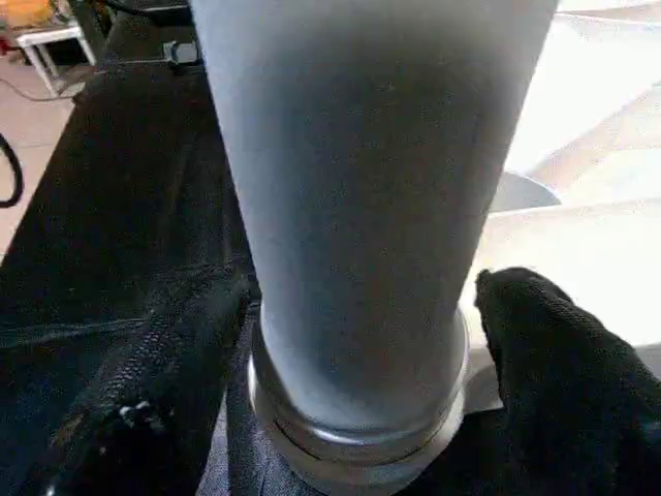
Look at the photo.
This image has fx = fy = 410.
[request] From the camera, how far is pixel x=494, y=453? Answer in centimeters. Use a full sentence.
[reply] Pixel x=494, y=453 sits 15.4 cm from the camera.
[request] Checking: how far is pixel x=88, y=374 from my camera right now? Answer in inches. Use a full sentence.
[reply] Pixel x=88, y=374 is at a depth of 7.3 in.
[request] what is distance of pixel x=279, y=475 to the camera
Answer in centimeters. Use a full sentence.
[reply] In camera coordinates, pixel x=279, y=475 has a depth of 15.1 cm.
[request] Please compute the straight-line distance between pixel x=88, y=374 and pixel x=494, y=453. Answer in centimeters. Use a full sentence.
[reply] The distance from pixel x=88, y=374 to pixel x=494, y=453 is 17.8 cm.
